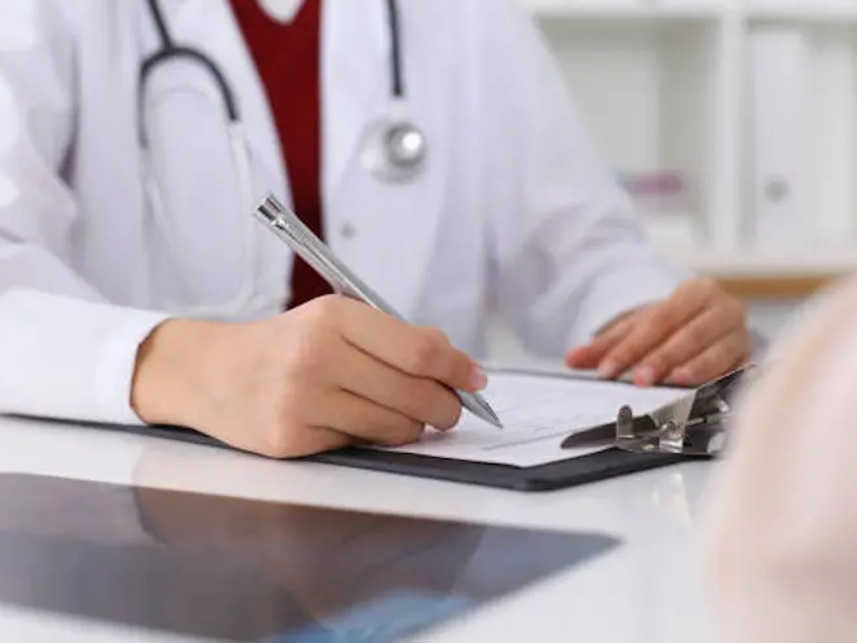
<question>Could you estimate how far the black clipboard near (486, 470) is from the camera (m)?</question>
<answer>Depth: 0.793m.</answer>
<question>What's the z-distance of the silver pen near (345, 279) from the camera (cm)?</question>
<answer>Close to 87.7cm.</answer>
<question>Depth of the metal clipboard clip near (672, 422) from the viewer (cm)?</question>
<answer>87.0cm.</answer>
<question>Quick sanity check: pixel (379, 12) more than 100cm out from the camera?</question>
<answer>yes</answer>
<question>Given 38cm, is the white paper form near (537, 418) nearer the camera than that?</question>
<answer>no</answer>
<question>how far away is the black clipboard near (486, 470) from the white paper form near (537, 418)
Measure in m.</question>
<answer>It comes to 0.117m.</answer>
